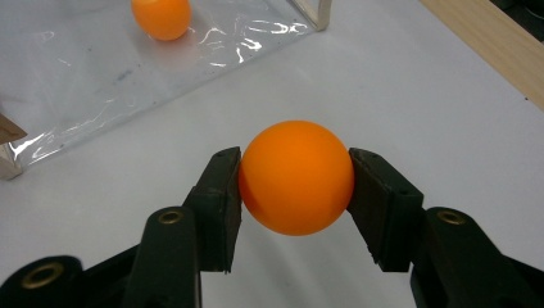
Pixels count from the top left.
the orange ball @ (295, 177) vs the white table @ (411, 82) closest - the orange ball
